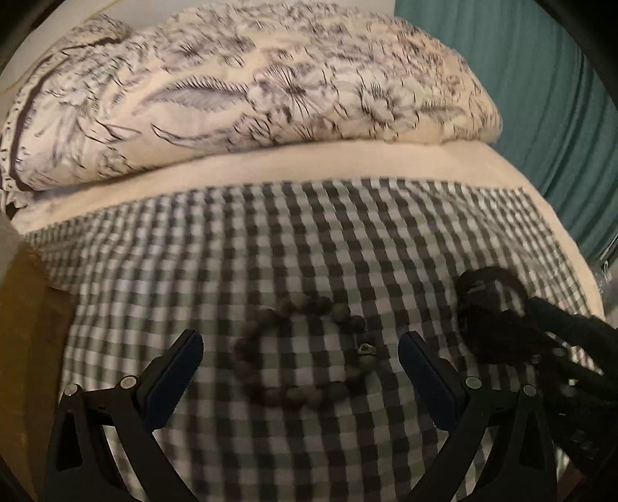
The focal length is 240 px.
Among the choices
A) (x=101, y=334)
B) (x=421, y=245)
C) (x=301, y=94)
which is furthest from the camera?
(x=301, y=94)

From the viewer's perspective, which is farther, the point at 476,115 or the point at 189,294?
the point at 476,115

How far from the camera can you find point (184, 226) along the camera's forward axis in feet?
0.603

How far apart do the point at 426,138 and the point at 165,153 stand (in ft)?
1.179

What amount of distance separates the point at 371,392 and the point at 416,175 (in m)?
0.232

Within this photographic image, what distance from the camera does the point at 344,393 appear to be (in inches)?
4.52

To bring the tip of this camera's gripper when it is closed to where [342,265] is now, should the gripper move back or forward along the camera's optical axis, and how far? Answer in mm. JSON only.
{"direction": "forward", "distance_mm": 32}

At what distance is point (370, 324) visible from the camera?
0.139 m

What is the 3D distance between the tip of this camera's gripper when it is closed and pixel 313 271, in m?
0.044

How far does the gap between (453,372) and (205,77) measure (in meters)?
0.317

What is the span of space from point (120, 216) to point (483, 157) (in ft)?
1.809

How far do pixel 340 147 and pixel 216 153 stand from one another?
0.152 m

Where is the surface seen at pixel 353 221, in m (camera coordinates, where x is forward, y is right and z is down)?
(0.185, 0.043, -0.035)

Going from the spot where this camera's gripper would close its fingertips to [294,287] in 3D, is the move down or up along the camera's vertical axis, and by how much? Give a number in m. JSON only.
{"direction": "up", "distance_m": 0.020}

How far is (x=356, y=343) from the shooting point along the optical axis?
13.2 centimetres

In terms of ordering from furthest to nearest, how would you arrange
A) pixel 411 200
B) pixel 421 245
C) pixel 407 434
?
pixel 411 200 > pixel 421 245 > pixel 407 434

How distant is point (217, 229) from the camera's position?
182 mm

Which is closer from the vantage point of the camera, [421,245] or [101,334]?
[101,334]

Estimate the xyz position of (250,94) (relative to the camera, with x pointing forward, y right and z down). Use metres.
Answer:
(0.206, -0.053, -0.184)

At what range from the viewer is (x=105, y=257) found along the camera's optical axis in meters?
0.160

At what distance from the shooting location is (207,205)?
198 mm

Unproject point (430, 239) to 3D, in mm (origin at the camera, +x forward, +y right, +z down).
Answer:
(170, 105, -20)

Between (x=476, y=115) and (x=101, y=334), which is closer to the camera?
(x=101, y=334)

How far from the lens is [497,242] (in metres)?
0.164

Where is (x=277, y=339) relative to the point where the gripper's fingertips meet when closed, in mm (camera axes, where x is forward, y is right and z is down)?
(3, -13, 9)

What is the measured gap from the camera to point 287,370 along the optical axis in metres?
0.123

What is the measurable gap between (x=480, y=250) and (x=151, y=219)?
29.7 cm
